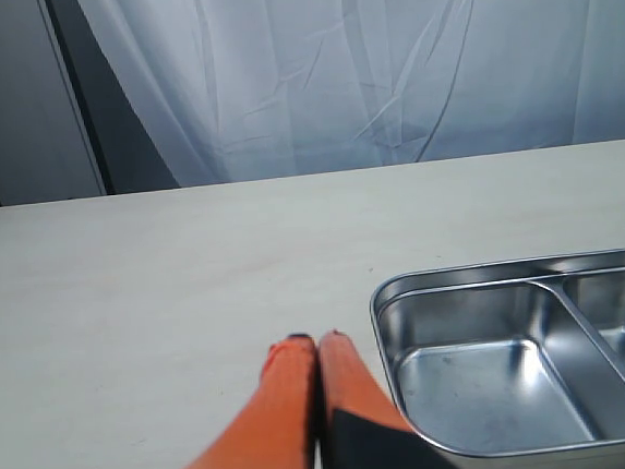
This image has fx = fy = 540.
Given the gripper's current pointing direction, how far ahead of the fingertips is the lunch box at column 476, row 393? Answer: 19.5 cm
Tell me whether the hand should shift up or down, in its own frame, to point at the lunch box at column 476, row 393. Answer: Down
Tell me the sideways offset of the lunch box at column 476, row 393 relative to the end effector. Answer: Right: 10.8 cm
